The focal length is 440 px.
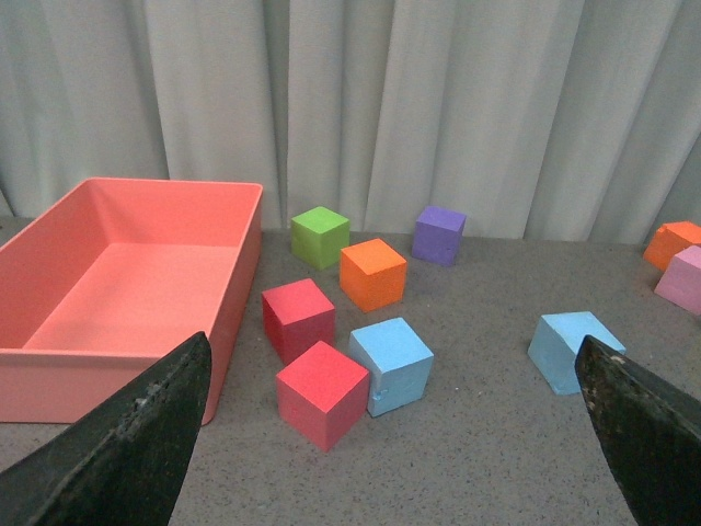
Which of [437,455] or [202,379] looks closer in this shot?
[202,379]

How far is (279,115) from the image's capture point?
0.63m

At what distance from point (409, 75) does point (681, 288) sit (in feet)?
1.53

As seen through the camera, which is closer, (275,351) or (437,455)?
(437,455)

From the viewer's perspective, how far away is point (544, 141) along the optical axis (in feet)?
2.10

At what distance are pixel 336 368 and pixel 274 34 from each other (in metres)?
0.45

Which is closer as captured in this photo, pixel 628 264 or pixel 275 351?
pixel 275 351

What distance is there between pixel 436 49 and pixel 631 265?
0.45 m

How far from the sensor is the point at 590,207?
69.2 centimetres

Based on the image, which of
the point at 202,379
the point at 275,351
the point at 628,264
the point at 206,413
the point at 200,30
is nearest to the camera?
the point at 202,379

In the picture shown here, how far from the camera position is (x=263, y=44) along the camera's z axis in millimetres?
568

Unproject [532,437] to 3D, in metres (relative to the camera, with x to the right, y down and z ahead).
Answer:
(0.172, 0.158, 0.409)

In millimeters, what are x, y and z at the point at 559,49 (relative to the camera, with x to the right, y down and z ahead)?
(274, -288, 567)

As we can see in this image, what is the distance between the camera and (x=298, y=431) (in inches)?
15.55

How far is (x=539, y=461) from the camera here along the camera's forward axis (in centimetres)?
38.7

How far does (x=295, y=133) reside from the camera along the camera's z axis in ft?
2.01

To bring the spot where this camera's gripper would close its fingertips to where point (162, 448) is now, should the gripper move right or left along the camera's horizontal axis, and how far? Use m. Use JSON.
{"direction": "left", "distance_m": 0.044}

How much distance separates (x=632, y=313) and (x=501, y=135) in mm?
304

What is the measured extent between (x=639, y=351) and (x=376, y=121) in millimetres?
456

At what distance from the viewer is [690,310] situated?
588 mm

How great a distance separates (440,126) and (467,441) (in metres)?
0.44

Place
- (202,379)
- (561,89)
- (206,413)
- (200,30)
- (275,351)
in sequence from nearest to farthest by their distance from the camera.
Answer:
(202,379), (206,413), (275,351), (200,30), (561,89)

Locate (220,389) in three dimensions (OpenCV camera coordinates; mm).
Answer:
(-124, 115, 420)

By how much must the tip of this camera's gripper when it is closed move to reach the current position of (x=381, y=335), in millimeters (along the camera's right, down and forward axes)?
(20, 45, 319)

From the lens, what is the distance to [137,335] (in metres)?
0.49

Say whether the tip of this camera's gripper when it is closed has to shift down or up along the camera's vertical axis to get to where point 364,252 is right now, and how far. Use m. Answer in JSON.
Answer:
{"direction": "up", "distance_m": 0.040}

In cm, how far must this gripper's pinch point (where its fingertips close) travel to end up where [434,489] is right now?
31.2
